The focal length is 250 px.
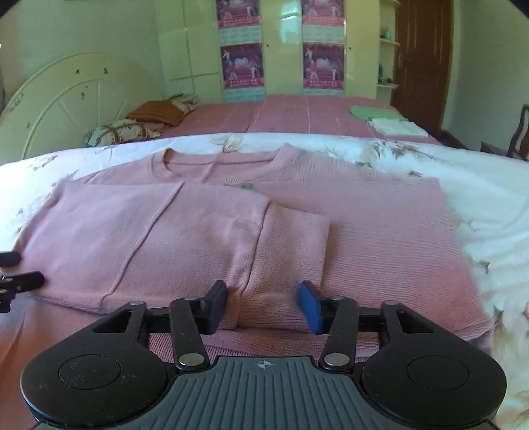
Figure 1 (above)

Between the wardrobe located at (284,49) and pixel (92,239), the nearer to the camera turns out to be pixel (92,239).
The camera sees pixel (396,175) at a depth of 0.271 meters.
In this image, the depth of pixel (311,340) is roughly 0.135 meters.
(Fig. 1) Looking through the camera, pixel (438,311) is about 0.133 meters away.
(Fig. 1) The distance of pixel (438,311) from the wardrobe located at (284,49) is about 2.383 meters.
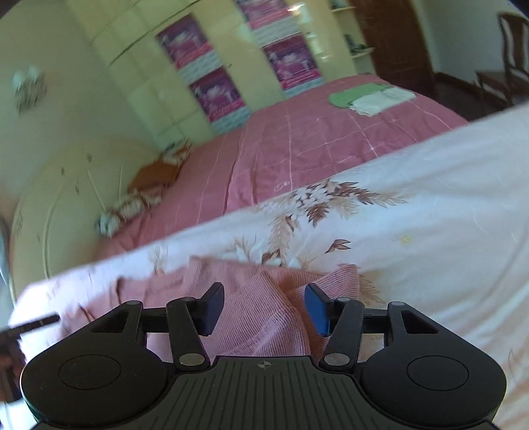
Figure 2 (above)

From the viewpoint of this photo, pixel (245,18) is 1.539 meters away.
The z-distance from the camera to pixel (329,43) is 1.698 meters.
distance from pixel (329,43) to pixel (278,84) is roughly 0.631 meters
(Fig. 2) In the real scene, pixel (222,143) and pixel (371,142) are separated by 1.157 meters, point to point.
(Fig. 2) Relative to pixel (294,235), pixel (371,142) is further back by 0.516 meters.
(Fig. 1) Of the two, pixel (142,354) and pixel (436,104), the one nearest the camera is pixel (142,354).
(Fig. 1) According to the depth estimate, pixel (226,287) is 0.148 meters from the camera.
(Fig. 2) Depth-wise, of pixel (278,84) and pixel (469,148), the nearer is pixel (469,148).
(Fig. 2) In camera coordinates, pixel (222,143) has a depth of 1.671 meters.
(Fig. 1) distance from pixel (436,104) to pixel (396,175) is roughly 3.186 meters
